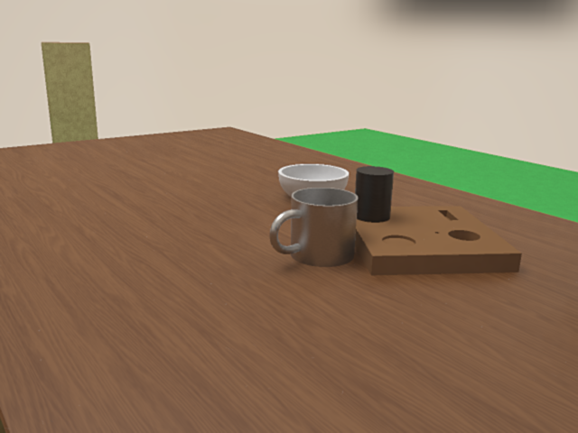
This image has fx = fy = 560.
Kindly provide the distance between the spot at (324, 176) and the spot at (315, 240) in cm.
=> 34.0
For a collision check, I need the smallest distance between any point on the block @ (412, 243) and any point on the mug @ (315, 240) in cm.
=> 0.7
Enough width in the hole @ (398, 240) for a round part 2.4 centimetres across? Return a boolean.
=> True
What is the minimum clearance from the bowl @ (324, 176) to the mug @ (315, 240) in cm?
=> 15.6
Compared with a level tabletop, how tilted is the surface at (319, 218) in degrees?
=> 90
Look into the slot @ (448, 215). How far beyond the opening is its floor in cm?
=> 1.0
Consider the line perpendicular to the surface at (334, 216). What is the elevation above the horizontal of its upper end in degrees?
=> 0
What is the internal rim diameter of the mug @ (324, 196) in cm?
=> 7.6
